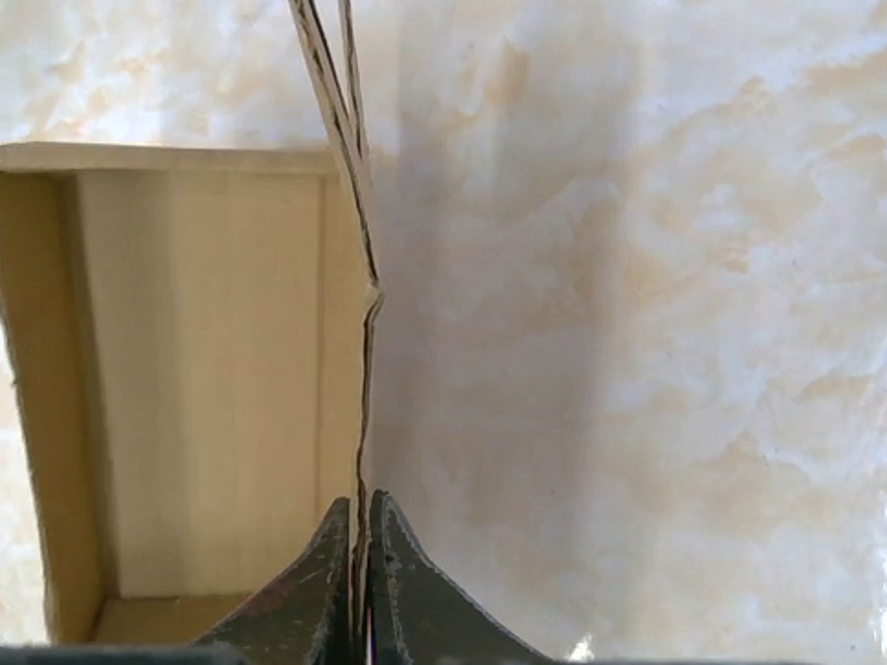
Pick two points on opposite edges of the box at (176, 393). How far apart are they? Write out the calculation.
True span ~ 11.6 cm
Endpoints: (17, 393), (360, 393)
Span in pixels = 360 - 17 = 343 px
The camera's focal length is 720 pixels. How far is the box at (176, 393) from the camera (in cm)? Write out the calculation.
Distance = focal length * true span / span in pixels = 720 * 11.6 / 343 = 24.3 cm
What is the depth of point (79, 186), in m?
0.230
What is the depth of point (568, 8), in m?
0.239
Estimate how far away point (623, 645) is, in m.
0.255
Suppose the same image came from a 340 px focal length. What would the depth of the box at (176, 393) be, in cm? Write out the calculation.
Distance = focal length * true span / span in pixels = 340 * 11.6 / 343 = 11.5 cm
